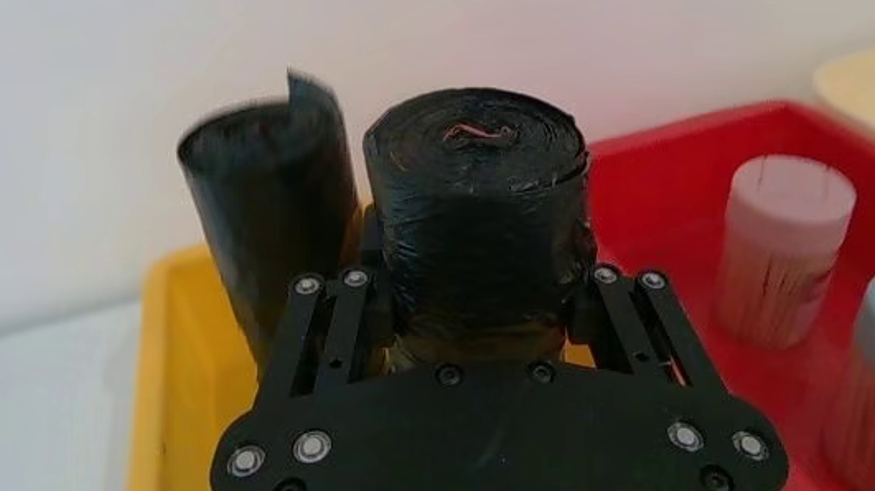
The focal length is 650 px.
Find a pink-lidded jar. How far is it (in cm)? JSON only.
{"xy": [790, 206], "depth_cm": 27.5}
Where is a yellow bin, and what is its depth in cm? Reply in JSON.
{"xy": [196, 383], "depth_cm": 28.7}
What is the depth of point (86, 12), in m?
0.308
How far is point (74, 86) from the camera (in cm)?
32.2
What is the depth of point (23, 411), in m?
0.318
